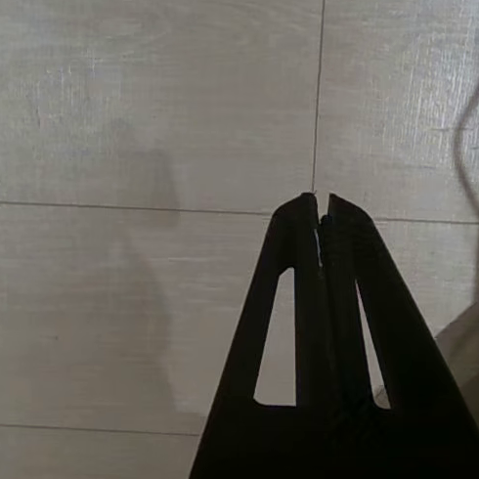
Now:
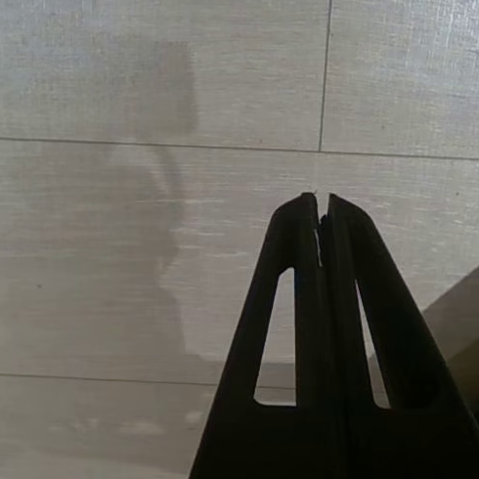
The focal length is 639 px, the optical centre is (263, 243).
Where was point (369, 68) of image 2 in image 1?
[351, 144]
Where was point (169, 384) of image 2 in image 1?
[174, 435]
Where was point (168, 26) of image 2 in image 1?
[183, 109]
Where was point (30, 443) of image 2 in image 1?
out of view
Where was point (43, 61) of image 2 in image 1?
[76, 137]
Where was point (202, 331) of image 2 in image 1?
[206, 382]
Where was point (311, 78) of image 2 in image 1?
[303, 152]
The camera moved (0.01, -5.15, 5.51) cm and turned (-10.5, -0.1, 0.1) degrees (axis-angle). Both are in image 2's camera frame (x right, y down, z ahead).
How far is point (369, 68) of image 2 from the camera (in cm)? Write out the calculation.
Match in image 1: (351, 144)
Lens distortion: small
With the camera's turn undone = (351, 144) rotated by (10.5, 0.1, -0.1) degrees = (356, 19)
Disparity in y = 19 − 68 = -49 px
Pixels from centre = 19 − 243 = -224 px
Depth = (focal length × move down − pixels from centre × move ahead) / disparity = (639 × (-5.15) − (-224) × 5.51) / (-49) = (-3290.85 − (-1234.24)) / (-49) = -2056.61 / (-49) = 42.0 cm
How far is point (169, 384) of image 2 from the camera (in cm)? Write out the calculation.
Match in image 1: (174, 435)
Lens distortion: small
With the camera's turn undone = (174, 435) rotated by (10.5, 0.1, -0.1) degrees = (179, 313)
Disparity in y = 313 − 384 = -71 px
Pixels from centre = 313 − 243 = 70 px
Depth = (focal length × move down − pixels from centre × move ahead) / disparity = (639 × (-5.15) − 70 × 5.51) / (-71) = (-3290.85 − 385.7) / (-71) = -3676.55 / (-71) = 51.8 cm
